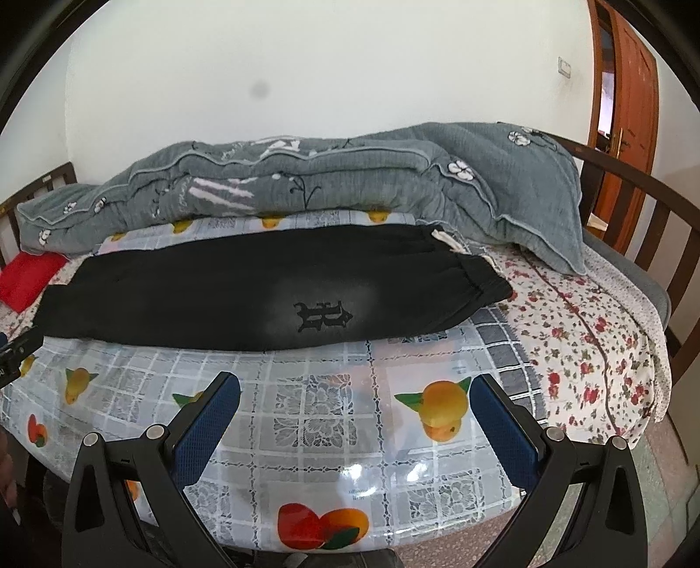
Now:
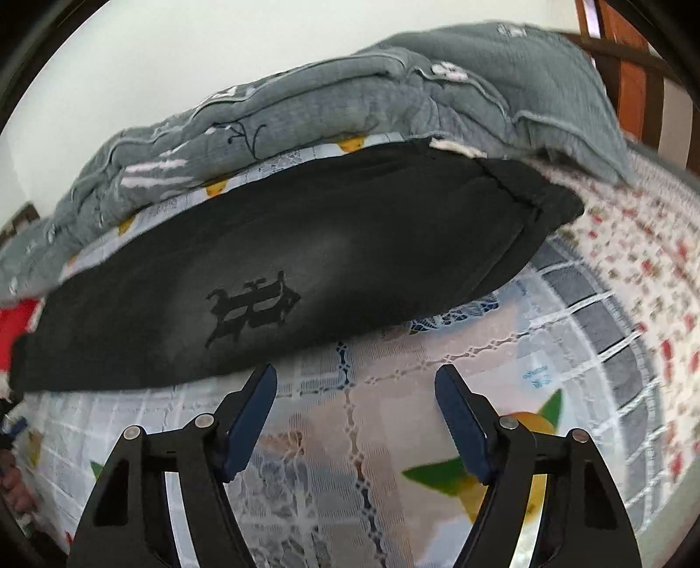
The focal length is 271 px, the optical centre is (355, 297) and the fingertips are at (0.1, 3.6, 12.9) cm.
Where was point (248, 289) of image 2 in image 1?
[319, 306]
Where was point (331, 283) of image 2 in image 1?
[367, 312]
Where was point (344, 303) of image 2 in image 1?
[373, 323]
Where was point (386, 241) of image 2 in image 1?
[396, 297]
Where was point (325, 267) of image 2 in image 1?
[364, 304]
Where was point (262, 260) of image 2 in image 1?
[326, 292]
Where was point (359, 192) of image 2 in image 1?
[383, 264]
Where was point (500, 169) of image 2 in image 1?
[468, 263]
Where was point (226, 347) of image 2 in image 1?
[312, 333]
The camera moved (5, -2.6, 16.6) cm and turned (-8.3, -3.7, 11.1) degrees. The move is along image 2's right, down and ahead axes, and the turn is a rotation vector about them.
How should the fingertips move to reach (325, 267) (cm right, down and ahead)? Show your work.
Match in image 1: (364, 304)
Lens distortion: small
Corrected for the turn = (364, 304) rotated by (8.3, 3.7, -11.1) degrees = (379, 261)
Parallax in x = 379 - 325 = 54 px
Pixels from centre = 379 - 355 = 24 px
Depth = (focal length * move right - pixels from centre * move ahead) / parallax = (271 * 5 - 24 * 16.6) / 54 = (1355 - 398.4) / 54 = 956.6 / 54 = 17.7 cm
Right of the camera = (x - centre x) * depth / focal length = (325 - 355) * 17.7 / 271 = -2.0 cm
Down from the camera = (y - centre y) * depth / focal length = (267 - 297) * 17.7 / 271 = -2.0 cm
From the fingertips = (right, down, depth) - fingertips = (-2.0, -2.0, 17.7) - (0.1, 3.6, 12.9) = (-2.1, -5.6, 4.8) cm
Would closing now pinch that exact spot? no
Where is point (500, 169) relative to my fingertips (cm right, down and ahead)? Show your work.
Match in image 1: (468, 263)
Lens distortion: too large to triangulate
Depth by eye ~ 19.7 cm
Right of the camera ~ 13.0 cm
Down from the camera ~ -11.5 cm
From the fingertips = (right, down, depth) - fingertips = (13.0, -11.5, 19.7) - (0.1, 3.6, 12.9) = (12.9, -15.1, 6.8) cm
Would closing now pinch that exact spot? no
